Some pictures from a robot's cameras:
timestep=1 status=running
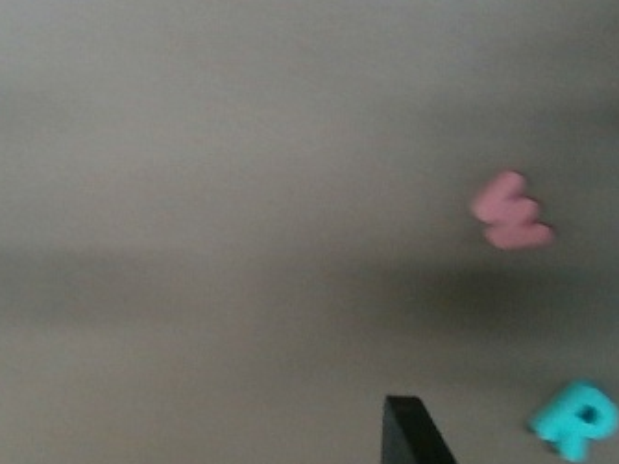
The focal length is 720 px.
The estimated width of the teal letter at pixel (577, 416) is 3cm.
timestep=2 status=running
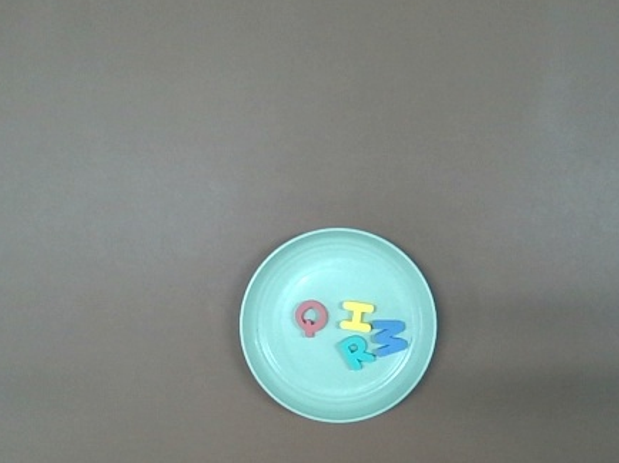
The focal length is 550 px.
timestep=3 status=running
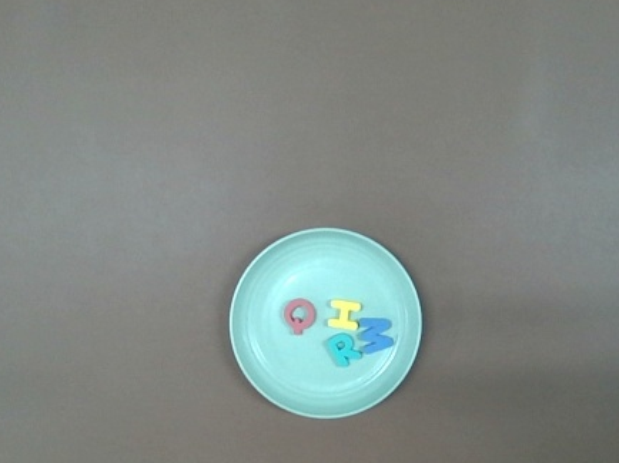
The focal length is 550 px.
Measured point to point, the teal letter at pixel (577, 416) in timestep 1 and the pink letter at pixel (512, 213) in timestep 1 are 10cm apart.
